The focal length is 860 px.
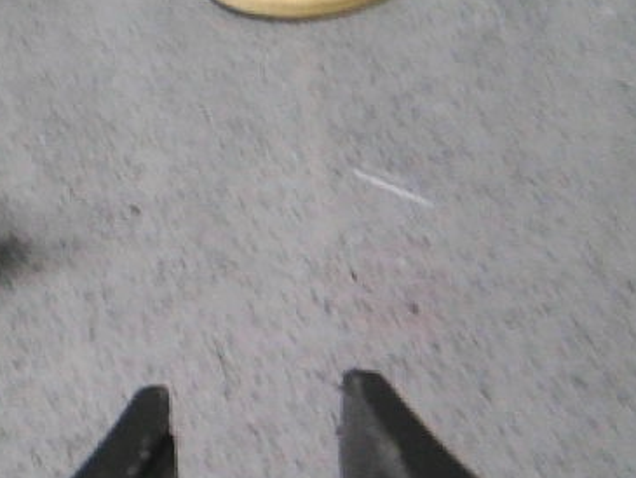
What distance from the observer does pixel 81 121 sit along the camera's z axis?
1.330 ft

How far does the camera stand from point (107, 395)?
0.906 ft

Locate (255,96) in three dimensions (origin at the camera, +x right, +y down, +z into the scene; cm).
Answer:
(-3.1, -6.9, 41.5)

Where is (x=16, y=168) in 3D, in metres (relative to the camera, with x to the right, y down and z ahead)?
(-0.136, -0.032, 0.378)

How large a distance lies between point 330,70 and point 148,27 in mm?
118

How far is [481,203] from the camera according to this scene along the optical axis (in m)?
0.343

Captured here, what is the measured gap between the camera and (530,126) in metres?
0.382

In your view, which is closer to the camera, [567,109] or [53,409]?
[53,409]

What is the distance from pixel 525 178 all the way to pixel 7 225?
21.2cm

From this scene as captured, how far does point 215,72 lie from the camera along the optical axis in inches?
17.15

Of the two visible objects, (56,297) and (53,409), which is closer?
(53,409)

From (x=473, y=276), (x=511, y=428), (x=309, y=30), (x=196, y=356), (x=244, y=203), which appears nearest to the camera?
(x=511, y=428)

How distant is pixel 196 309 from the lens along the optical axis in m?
0.305

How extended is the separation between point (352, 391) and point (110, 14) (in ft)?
1.414

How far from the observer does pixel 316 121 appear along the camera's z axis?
0.395 meters

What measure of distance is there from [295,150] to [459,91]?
0.287ft

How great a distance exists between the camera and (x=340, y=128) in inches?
15.34

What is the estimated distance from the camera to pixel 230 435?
26.3cm

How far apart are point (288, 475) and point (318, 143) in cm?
17.0

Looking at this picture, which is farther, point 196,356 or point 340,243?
point 340,243

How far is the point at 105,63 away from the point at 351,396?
1.240 ft

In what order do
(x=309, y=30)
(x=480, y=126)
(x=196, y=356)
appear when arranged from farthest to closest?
(x=309, y=30)
(x=480, y=126)
(x=196, y=356)

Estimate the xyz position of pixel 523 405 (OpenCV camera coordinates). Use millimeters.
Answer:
(62, 50, 268)
